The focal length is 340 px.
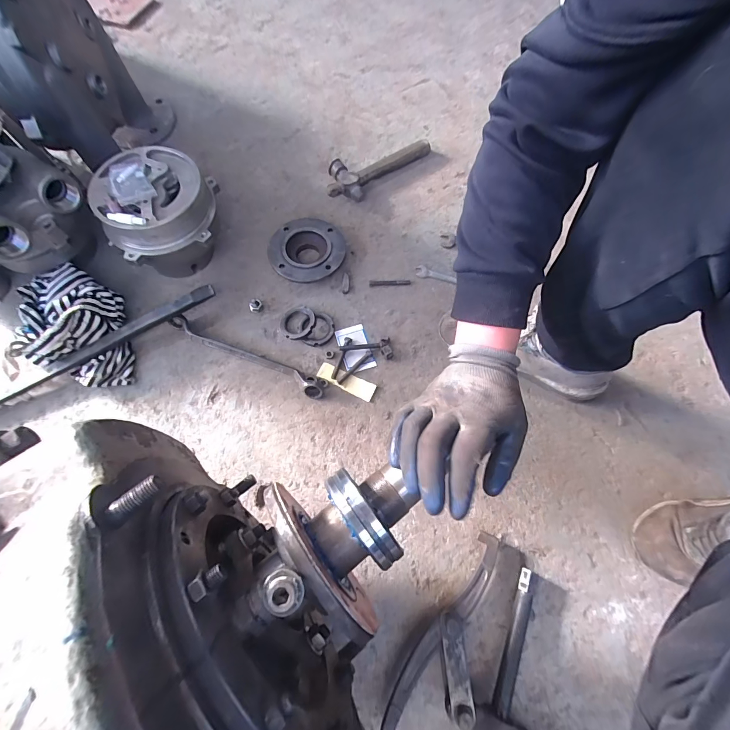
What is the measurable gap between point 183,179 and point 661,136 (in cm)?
66.1

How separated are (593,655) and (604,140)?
65.1cm

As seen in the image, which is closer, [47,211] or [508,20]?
[47,211]

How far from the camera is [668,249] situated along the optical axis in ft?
0.845

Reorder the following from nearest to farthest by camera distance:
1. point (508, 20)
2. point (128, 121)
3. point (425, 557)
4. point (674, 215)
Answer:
1. point (674, 215)
2. point (425, 557)
3. point (128, 121)
4. point (508, 20)

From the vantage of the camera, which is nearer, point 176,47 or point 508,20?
point 176,47

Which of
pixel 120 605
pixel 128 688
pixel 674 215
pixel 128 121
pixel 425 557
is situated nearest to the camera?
pixel 128 688

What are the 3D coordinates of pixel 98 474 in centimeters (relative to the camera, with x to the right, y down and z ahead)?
(-19.6, 8.1, 25.4)

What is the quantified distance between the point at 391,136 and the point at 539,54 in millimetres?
683

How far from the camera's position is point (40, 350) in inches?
23.18

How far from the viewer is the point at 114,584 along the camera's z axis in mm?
194

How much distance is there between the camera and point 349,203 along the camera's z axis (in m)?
0.769

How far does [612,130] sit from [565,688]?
673mm

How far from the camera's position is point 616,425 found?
61.5 cm

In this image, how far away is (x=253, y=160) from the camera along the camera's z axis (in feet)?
2.659

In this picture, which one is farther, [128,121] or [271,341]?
[128,121]

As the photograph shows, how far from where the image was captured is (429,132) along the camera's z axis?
858mm

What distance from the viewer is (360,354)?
651mm

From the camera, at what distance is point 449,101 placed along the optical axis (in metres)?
0.906

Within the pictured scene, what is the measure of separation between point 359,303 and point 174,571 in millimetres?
547

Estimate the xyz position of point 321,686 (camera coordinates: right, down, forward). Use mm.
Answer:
(-38, 283, 303)

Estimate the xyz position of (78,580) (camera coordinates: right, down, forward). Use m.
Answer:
(-0.151, 0.114, 0.182)

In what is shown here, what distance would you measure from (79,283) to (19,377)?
20.1cm
